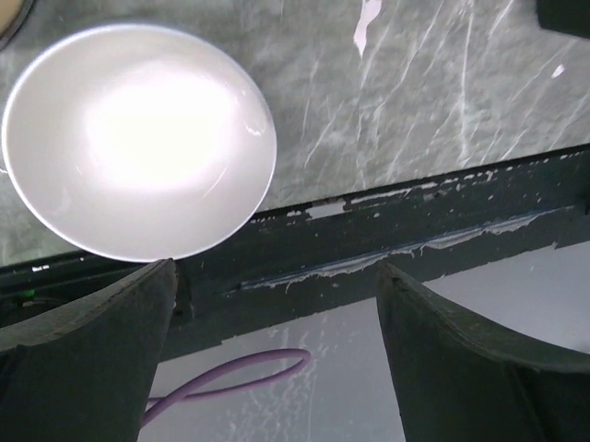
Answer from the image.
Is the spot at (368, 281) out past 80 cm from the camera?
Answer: no
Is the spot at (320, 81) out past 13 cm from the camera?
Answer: yes
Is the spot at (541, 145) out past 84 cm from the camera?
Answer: no
